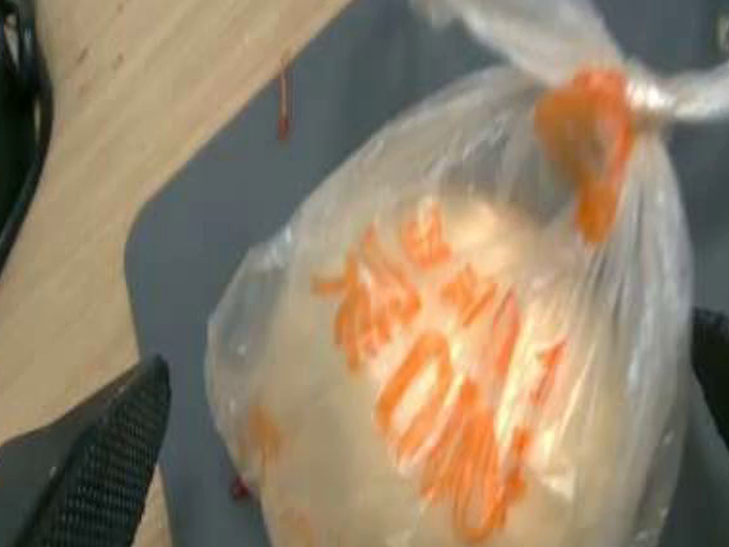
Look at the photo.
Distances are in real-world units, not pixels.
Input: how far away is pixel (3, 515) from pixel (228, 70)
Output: 186 millimetres
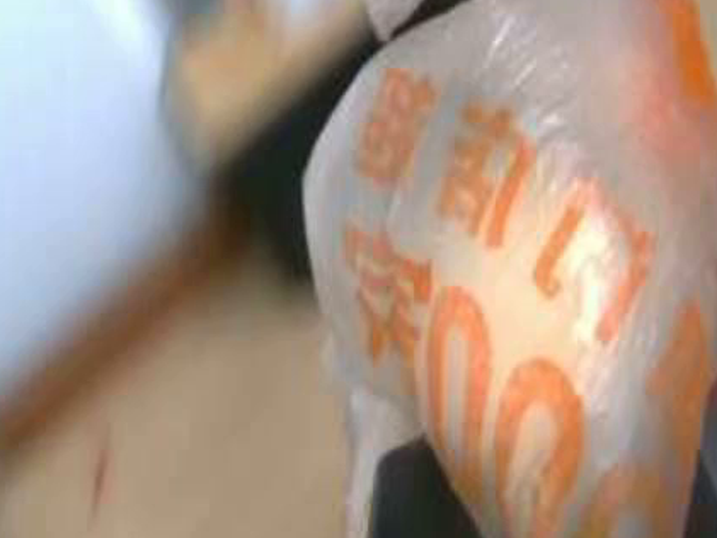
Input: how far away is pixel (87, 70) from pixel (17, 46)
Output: 28 millimetres
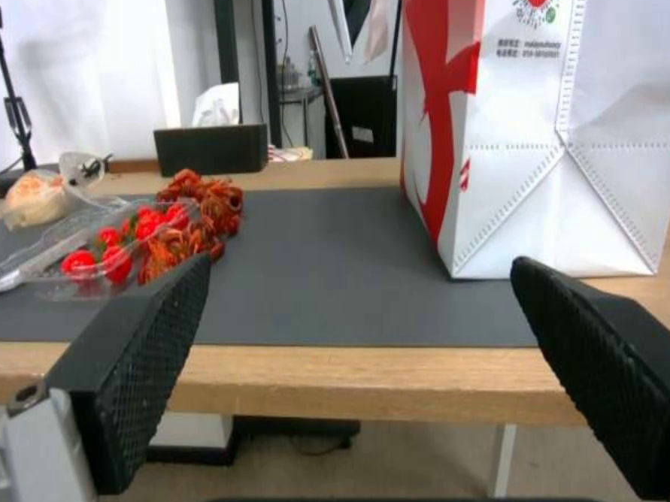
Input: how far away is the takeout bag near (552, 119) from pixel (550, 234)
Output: 80 millimetres
